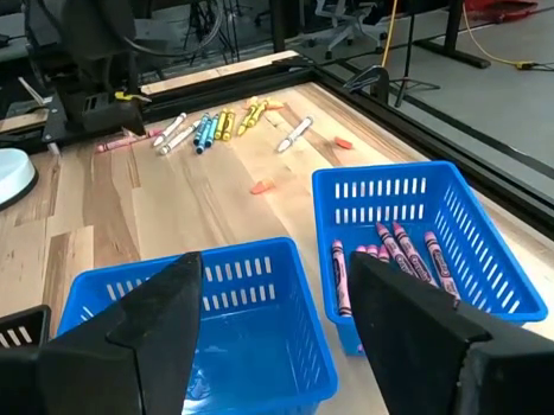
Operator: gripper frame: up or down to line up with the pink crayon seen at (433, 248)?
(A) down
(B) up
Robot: (A)
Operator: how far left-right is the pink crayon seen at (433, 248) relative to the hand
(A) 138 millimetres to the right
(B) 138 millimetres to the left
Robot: (A)
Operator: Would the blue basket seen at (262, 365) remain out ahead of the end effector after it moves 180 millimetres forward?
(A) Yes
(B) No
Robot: (B)
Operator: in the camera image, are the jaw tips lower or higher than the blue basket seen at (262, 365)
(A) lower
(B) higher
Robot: (B)
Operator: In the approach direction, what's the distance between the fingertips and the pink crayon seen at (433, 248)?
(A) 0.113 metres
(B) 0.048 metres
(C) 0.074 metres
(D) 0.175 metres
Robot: (D)
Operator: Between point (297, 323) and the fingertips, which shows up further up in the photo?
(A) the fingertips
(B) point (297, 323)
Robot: (A)
